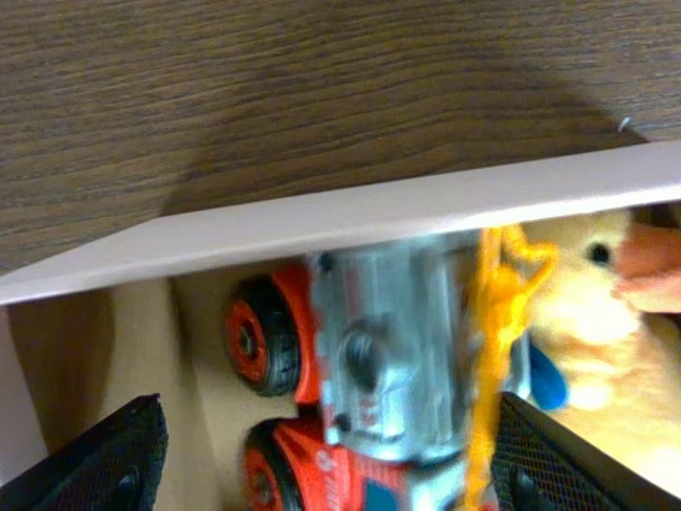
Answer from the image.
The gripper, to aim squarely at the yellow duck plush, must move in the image up.
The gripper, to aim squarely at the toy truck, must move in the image up.
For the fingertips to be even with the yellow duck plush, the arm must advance 4.2 cm.
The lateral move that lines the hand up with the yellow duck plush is 8.6 cm to the right.
